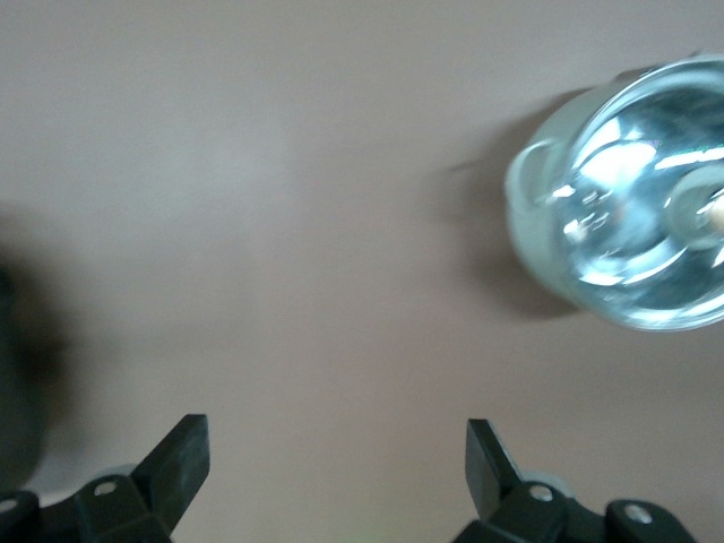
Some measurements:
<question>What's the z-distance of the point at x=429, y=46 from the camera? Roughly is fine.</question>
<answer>Roughly 49 cm.</answer>
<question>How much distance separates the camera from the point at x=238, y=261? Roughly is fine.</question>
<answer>Roughly 55 cm.</answer>
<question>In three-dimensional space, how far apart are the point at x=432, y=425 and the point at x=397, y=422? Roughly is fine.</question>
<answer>Roughly 5 cm.</answer>
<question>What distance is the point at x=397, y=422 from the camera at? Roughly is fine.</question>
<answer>Roughly 59 cm.</answer>
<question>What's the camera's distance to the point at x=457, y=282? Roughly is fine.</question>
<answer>Roughly 55 cm.</answer>
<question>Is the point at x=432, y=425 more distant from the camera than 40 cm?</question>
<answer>Yes.</answer>
